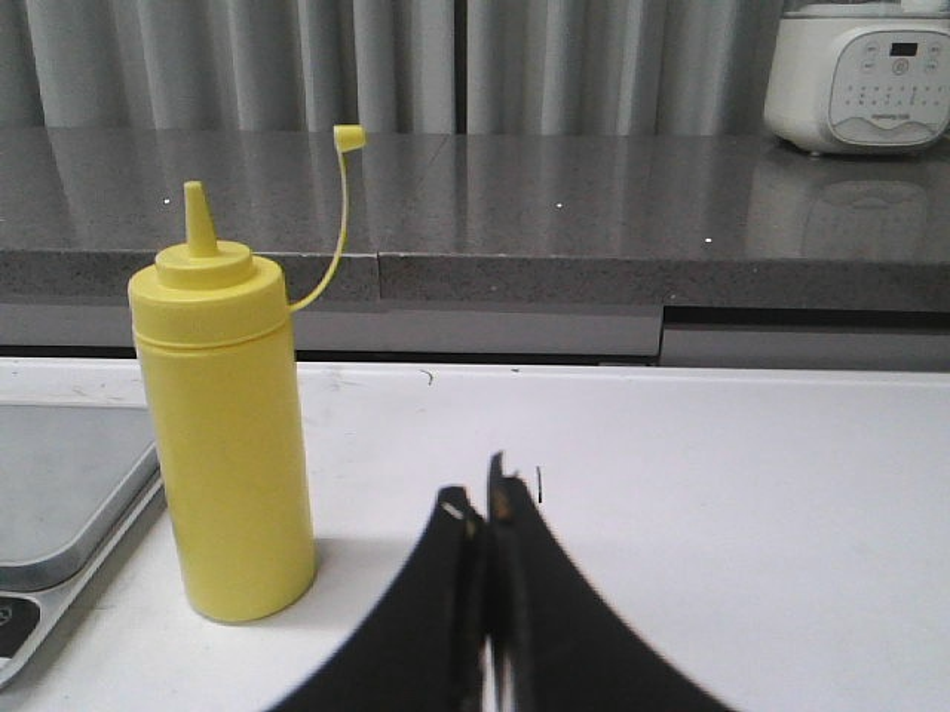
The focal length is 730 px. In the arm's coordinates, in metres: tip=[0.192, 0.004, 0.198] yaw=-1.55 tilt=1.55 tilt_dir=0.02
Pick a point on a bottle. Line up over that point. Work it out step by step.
Bottle: pixel (230, 447)
Going straight down, the gripper lands: below the picture
Gap right in the picture ≈ -0.110 m
Gap up in the picture ≈ 0.173 m
Picture right, in the arm's axes = (cos(yaw), sin(yaw)) = (cos(-1.55), sin(-1.55)) = (0.021, -1.000)
Picture up, in the arm's axes = (-sin(yaw), cos(yaw)) = (1.000, 0.021)
Move = gap right · picture right + gap up · picture up = -0.110 · (0.021, -1.000) + 0.173 · (1.000, 0.021) = (0.171, 0.114) m
New position = tip + move = (0.192, 0.004) + (0.171, 0.114) = (0.363, 0.118) m
Length of the move = √(0.171² + 0.114²) = 0.206 m
Lined up before moving (within 0.02 m)? 0.206 ≥ 0.02, so no
